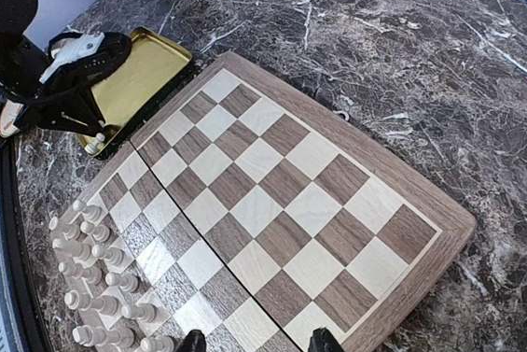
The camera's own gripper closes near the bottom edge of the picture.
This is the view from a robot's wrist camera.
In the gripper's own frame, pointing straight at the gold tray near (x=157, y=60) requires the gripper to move up.
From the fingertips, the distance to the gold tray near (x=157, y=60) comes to 39.8 cm.
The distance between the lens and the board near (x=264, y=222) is 23.1 cm.
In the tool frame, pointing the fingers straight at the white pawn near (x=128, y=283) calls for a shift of 10.5 cm left and 8.8 cm down.
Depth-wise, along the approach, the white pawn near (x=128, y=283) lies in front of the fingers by 11.5 cm.
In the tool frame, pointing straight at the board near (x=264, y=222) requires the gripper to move down.
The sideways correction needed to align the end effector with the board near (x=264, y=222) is 0.4 cm right.
